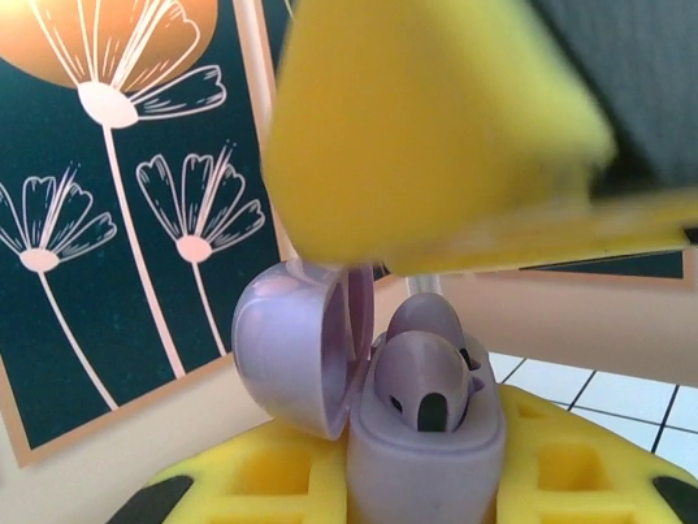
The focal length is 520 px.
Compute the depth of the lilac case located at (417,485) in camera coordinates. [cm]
Around 5.7cm.
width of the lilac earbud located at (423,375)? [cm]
Approximately 1.4cm.
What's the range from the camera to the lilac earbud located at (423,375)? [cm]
6.2cm from the camera.
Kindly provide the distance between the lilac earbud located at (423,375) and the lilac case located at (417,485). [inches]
I'd say 0.5in.
